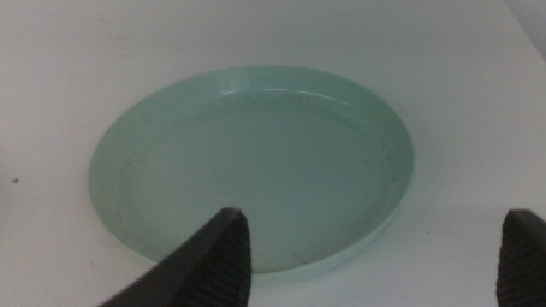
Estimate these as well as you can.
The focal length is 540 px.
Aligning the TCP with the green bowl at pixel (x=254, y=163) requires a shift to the left.
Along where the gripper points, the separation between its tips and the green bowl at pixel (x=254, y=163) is 8 inches.
